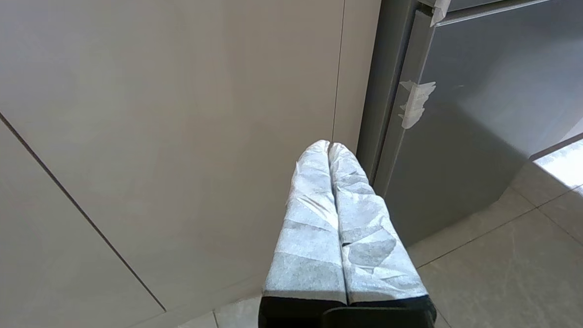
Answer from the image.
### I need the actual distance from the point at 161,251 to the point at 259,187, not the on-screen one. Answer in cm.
24.7 cm

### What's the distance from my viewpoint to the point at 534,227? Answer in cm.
118.1 cm

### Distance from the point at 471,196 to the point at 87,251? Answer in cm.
108.1 cm

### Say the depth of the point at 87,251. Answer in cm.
58.5 cm

